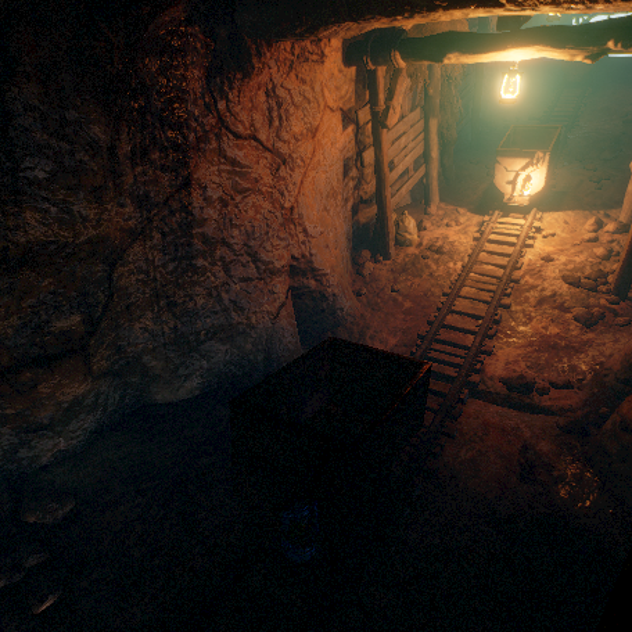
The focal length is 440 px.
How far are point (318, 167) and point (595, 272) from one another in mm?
5028

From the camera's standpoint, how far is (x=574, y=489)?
4478mm

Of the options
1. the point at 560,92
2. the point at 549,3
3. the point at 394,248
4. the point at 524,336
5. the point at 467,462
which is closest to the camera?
the point at 549,3

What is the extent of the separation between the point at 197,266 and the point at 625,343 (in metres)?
6.17

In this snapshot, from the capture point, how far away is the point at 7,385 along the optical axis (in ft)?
13.6

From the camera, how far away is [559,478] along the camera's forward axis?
4.66 metres

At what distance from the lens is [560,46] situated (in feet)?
17.7

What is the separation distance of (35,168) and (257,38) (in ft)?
8.70

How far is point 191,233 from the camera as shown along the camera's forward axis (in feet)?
17.6

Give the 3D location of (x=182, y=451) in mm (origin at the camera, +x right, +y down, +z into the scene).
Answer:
(-1498, 1521, 5029)

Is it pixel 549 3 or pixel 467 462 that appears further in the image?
pixel 467 462

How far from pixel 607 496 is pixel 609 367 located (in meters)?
2.25

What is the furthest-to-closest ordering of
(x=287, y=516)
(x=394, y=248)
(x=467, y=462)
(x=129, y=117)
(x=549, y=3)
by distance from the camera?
(x=394, y=248) → (x=467, y=462) → (x=129, y=117) → (x=549, y=3) → (x=287, y=516)

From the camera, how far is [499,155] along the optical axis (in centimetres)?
905

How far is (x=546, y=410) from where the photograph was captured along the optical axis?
5.89 metres

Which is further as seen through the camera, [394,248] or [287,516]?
[394,248]

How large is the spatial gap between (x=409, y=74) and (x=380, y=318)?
4.22 meters

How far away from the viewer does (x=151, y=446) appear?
5083 millimetres

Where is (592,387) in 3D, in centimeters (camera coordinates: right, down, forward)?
(373, 96, 586)

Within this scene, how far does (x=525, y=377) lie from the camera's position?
6110 millimetres

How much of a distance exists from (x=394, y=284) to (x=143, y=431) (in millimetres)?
5114

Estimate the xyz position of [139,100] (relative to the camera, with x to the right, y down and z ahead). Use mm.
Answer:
(-1677, -2054, 4291)

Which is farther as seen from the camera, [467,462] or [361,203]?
[361,203]
